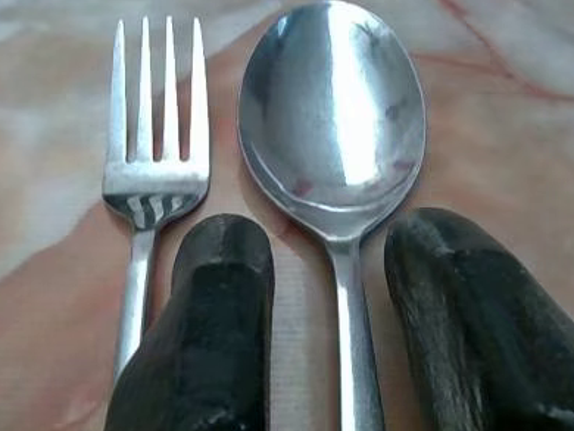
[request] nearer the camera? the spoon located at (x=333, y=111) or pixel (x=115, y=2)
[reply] In this photo, of the spoon located at (x=333, y=111) and pixel (x=115, y=2), the one closer to the camera is the spoon located at (x=333, y=111).
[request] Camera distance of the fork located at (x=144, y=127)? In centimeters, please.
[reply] From where the picture was taken, the fork located at (x=144, y=127) is about 14.2 cm away.
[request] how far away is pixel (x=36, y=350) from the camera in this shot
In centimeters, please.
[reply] Relative to the camera, pixel (x=36, y=350) sits at a depth of 10.7 cm.
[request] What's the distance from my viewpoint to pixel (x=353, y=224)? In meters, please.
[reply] From where the picture was taken, pixel (x=353, y=224) is about 0.122 m away.
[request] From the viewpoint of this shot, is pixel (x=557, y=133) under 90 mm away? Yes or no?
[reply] no
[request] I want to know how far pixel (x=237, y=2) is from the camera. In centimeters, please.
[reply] The range from the camera to pixel (x=237, y=2) is 18.7 cm.
